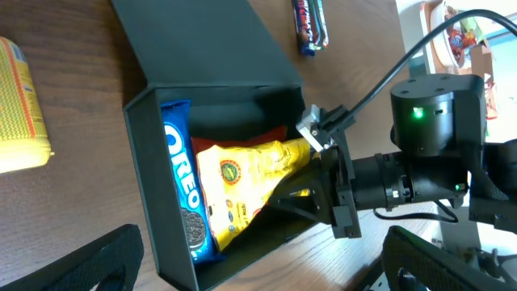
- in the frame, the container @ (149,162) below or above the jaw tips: above
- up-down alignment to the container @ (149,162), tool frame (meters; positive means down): +0.050
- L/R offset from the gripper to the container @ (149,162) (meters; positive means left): +0.103
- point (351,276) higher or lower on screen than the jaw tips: lower
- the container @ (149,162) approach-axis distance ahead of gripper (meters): 0.143
